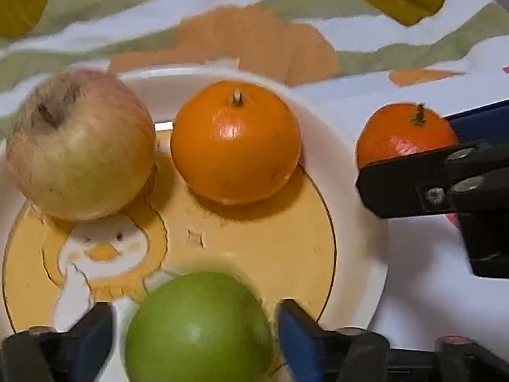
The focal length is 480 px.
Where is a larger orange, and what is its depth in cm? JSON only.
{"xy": [236, 142], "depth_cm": 20.7}
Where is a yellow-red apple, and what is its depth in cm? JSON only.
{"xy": [82, 144], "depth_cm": 19.5}
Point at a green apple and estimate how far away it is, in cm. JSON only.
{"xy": [198, 345], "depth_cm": 12.5}
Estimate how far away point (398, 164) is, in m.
0.12
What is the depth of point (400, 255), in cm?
21.6
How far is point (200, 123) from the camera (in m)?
0.21
